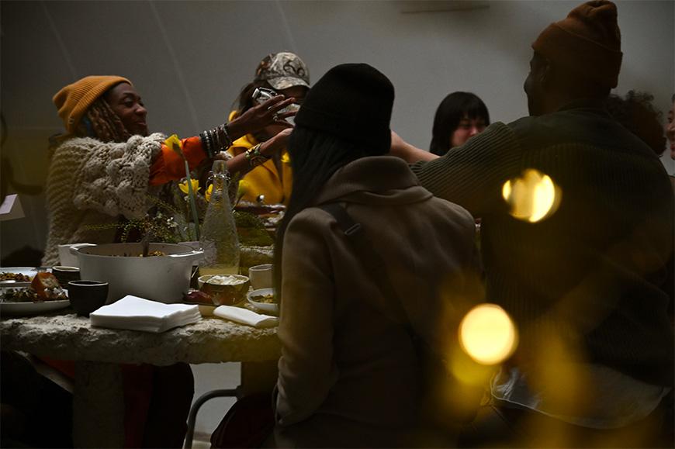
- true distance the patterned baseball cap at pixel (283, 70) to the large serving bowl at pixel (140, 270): 1.49 meters.
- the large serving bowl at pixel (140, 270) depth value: 2.23 meters.
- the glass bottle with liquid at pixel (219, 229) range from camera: 2.43 meters.
